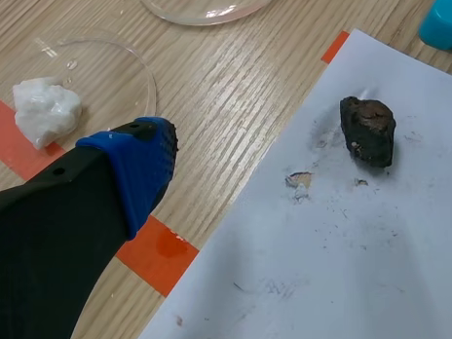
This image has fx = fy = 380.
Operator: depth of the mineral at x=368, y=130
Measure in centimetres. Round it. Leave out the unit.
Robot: 13
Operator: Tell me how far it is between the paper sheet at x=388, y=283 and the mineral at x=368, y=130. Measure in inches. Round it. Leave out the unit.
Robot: 2
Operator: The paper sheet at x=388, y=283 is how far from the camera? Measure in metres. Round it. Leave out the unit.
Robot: 0.13
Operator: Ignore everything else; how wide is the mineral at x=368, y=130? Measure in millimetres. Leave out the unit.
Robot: 19
